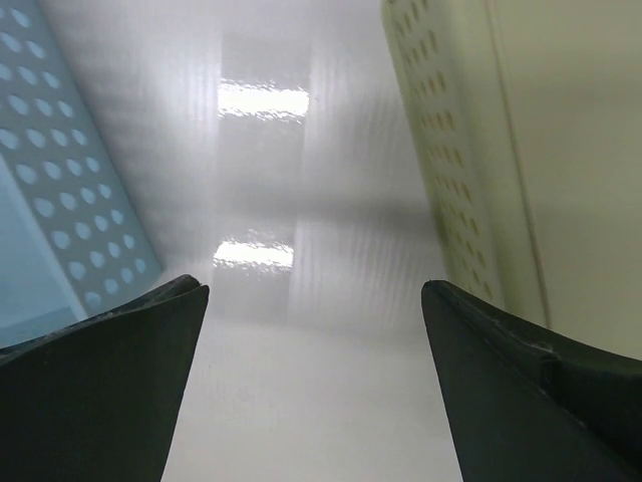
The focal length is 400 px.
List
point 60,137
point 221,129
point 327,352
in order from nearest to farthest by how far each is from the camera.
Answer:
point 60,137 → point 221,129 → point 327,352

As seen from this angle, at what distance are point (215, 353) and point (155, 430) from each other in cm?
15.5

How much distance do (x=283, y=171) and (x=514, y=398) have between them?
167mm

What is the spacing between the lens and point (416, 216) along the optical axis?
0.733 ft

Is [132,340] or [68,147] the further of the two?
[68,147]

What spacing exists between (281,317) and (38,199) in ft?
0.468

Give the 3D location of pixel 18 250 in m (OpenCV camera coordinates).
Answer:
(-0.188, 0.008, 0.244)

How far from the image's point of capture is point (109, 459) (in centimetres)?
8.2

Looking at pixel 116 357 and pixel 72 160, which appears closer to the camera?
pixel 116 357

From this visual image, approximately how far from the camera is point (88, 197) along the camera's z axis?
190mm

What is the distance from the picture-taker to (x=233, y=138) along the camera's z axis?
218 millimetres

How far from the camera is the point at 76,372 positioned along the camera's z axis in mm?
69

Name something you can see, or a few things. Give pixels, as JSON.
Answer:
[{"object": "yellow-green container", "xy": [563, 152]}]

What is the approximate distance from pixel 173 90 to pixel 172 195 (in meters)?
0.058

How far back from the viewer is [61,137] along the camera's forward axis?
0.602ft

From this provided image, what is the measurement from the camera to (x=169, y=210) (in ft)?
0.759

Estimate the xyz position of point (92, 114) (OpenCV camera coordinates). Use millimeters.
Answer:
(-126, -69, 218)

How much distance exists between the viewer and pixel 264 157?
0.219m
